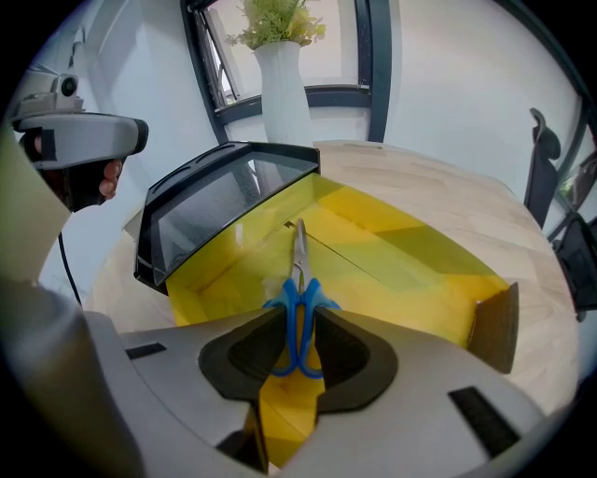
the open box at 400,252 ↔ the point at 273,130 distance (centimetres): 28.1
range the point at 215,165 to the point at 318,120 (centimetres): 71.1
the open box at 400,252 z-depth (centimetres): 13.5
nearer to lens (the point at 215,165 / the point at 183,200): point at 183,200
real distance the point at 349,119 to the point at 183,200 (centimetres): 81.3
